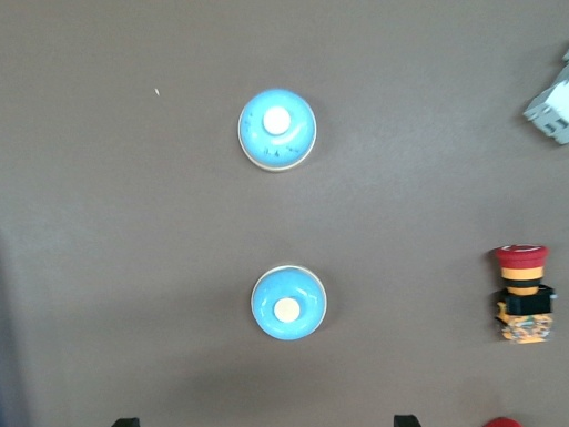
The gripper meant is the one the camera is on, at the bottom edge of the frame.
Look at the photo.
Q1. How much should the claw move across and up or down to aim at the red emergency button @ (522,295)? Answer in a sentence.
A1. In its own frame, the gripper should go toward the red emergency button @ (522,295) by 19.3 centimetres to the right and 1.7 centimetres up.

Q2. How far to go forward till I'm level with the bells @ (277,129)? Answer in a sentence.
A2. The bells @ (277,129) lie ahead of the gripper tips, along the gripper axis, by 17.2 centimetres.

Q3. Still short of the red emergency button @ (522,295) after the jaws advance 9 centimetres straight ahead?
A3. yes

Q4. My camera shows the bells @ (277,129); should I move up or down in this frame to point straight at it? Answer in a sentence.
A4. To aim directly at the bells @ (277,129), the end effector must shift, in its own camera frame, up.

